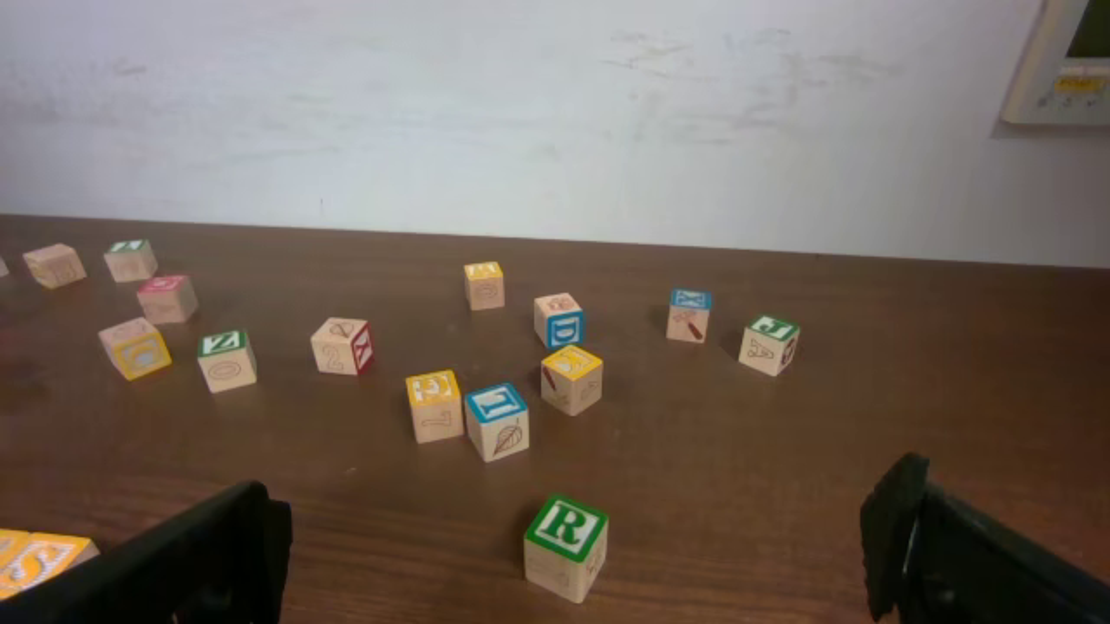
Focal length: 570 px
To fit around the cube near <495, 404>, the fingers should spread 3.6 centimetres.
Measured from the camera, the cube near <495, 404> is 33.6 centimetres away.
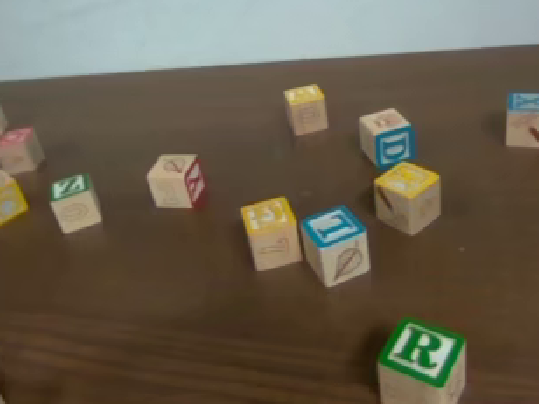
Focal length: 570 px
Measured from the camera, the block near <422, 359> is 24.7 centimetres away.
